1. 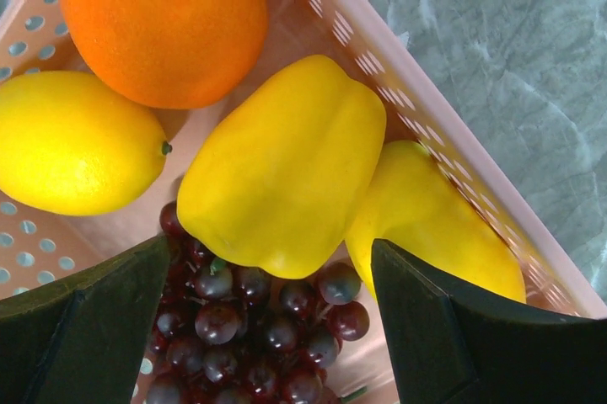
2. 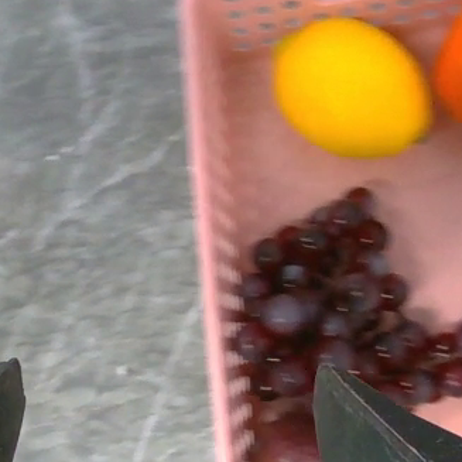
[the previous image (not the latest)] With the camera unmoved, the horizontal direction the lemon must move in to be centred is right.
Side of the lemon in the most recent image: right.
